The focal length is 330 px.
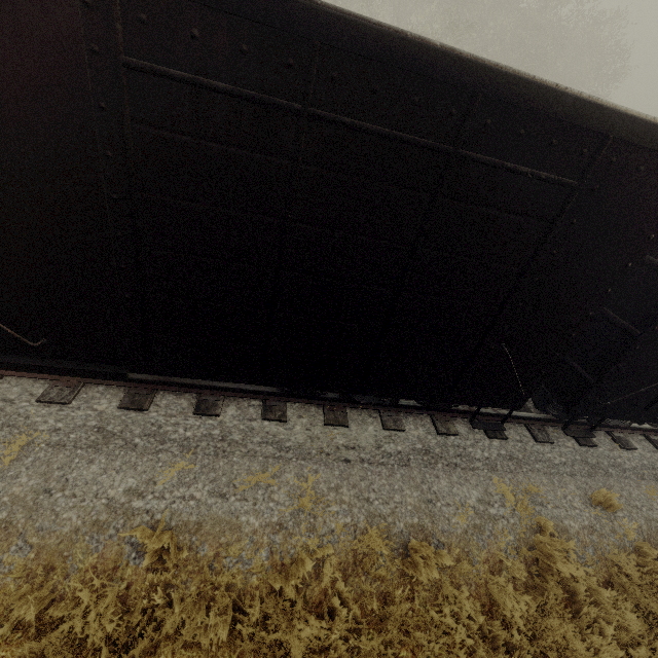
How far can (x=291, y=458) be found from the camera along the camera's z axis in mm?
4977

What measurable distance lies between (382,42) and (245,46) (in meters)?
0.99

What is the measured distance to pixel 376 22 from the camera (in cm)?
247

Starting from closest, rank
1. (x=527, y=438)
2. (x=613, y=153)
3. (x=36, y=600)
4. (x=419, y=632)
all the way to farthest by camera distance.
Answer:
(x=613, y=153) < (x=36, y=600) < (x=419, y=632) < (x=527, y=438)

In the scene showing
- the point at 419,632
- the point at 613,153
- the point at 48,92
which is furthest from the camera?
the point at 419,632

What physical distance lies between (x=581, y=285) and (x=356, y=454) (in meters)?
3.82

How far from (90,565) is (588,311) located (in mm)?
6535

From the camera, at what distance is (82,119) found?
2.49 metres

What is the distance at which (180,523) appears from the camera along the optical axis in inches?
157

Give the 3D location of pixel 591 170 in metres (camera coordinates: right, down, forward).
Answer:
(2.44, -1.47, 3.05)

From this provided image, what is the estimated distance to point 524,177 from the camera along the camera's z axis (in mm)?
3070

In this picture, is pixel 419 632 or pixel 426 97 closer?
pixel 426 97

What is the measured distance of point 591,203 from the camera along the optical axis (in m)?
3.28

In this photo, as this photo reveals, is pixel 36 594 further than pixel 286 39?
Yes

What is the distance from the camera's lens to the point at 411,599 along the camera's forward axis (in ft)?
14.0

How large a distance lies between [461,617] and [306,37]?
617 cm

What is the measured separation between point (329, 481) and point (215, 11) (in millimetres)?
5157

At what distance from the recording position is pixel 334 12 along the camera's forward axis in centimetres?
226

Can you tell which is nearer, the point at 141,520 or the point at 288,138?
the point at 288,138

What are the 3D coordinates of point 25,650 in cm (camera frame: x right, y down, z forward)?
(-279, 295, 302)

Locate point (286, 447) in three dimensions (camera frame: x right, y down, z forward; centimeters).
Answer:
(-65, 182, 503)

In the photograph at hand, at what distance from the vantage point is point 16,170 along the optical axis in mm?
2637
